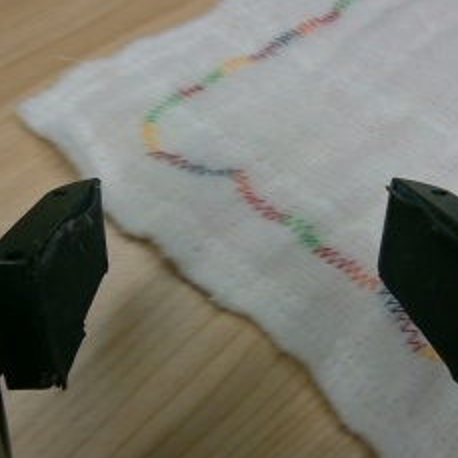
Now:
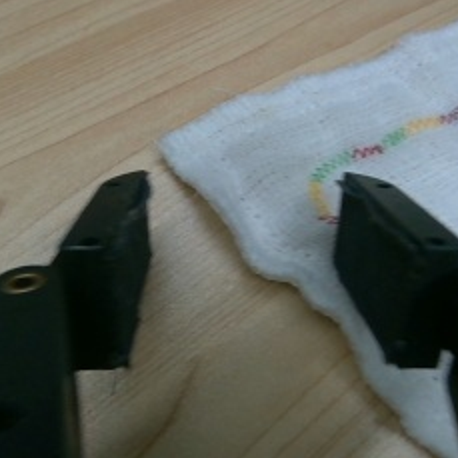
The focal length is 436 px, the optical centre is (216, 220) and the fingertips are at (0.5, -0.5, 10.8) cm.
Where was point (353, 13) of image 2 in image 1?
out of view
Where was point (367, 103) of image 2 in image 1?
[191, 52]
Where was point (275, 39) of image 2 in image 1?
[116, 10]
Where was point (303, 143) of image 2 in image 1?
[137, 91]
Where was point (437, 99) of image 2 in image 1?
[248, 43]
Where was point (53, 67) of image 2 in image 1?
out of view
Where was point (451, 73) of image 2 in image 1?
[259, 22]
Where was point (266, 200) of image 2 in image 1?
[108, 144]
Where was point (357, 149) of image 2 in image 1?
[182, 90]
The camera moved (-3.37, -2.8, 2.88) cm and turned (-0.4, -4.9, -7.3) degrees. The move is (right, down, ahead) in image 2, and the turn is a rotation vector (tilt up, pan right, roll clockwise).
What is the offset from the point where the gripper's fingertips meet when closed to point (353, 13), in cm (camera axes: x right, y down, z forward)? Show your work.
In image 1: out of view, so can't triangulate
Depth ~ 15.1 cm
Right of the camera = (x - centre x) * depth / focal length = (353 - 216) * 15.1 / 436 = 4.7 cm
Down from the camera = (y - centre y) * depth / focal length = (13 - 220) * 15.1 / 436 = -7.2 cm
Offset = (right, down, depth) - fingertips = (4.7, -7.2, 15.1) - (0.5, -0.5, 10.8) = (4.2, -6.7, 4.3) cm
Between the fingers? no
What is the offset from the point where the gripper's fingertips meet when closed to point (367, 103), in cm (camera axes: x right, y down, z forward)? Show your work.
In image 1: (191, 52)
Lens distortion: small
Corrected for the turn = (191, 52) rotated by (0.4, 4.9, 7.3) degrees = (250, 49)
Shift in x = 250 - 367 = -117 px
Pixels from centre = 250 - 216 = 34 px
Depth = (focal length * move right - pixels from centre * move ahead) / shift = (436 * (-3.37) - 34 * 2.88) / (-117) = (-1469.32 - 97.92) / (-117) = -1567.24 / (-117) = 13.4 cm
Right of the camera = (x - centre x) * depth / focal length = (367 - 216) * 13.4 / 436 = 4.6 cm
Down from the camera = (y - centre y) * depth / focal length = (103 - 220) * 13.4 / 436 = -3.6 cm
Offset = (right, down, depth) - fingertips = (4.6, -3.6, 13.4) - (0.5, -0.5, 10.8) = (4.1, -3.1, 2.6) cm
Between the fingers? no
